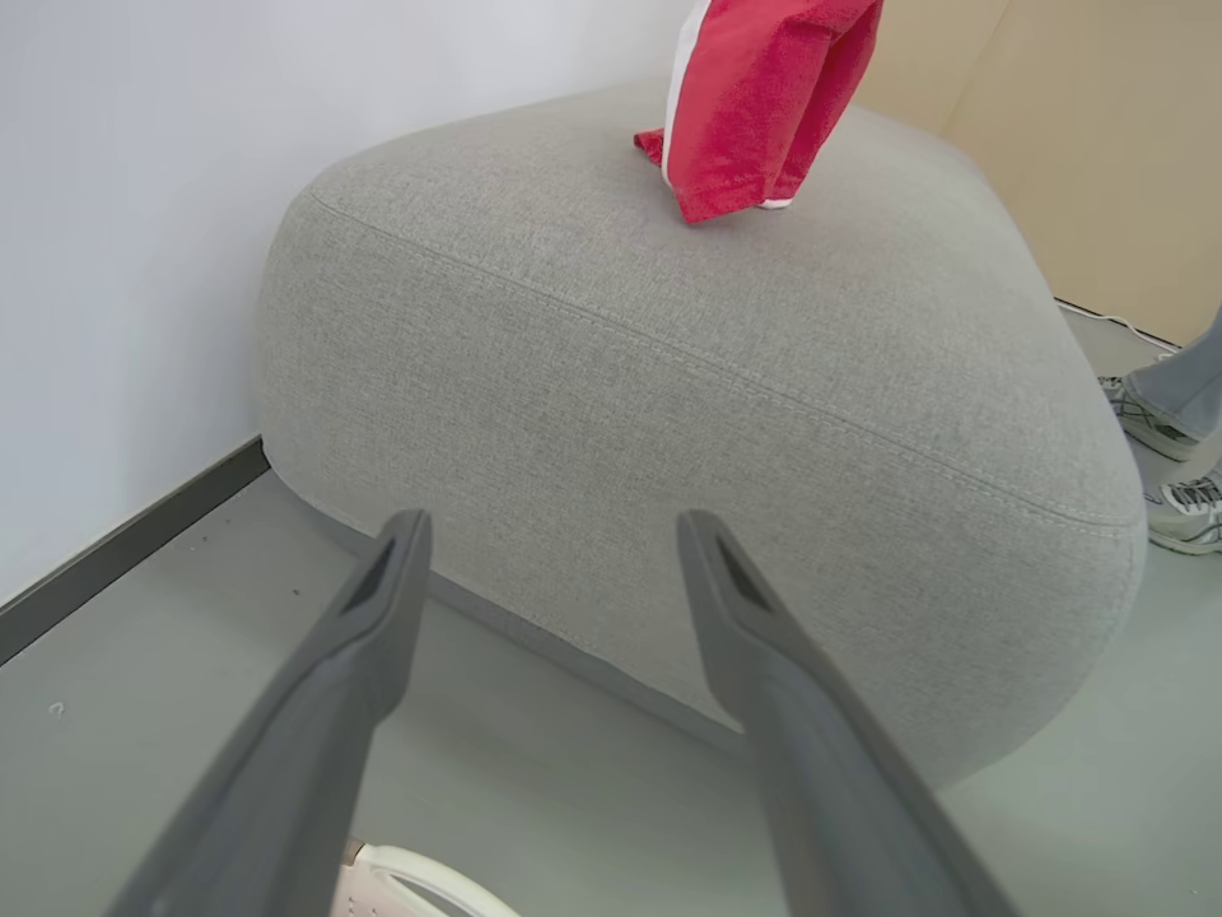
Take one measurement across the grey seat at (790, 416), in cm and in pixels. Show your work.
True size ≈ 50.5 cm
Edge pixels: (267, 269), (1142, 515)
Size in pixels = √((1142 − 267)² + (515 − 269)²) = 909 px
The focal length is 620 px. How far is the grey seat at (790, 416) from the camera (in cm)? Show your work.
Distance = focal length × true size / size in pixels = 620 × 50.5 / 909 = 34.4 cm
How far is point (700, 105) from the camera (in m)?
0.327
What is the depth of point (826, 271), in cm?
35.6
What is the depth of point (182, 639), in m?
0.479
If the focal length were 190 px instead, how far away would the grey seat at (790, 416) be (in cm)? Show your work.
Distance = focal length × true size / size in pixels = 190 × 50.5 / 909 = 10.6 cm
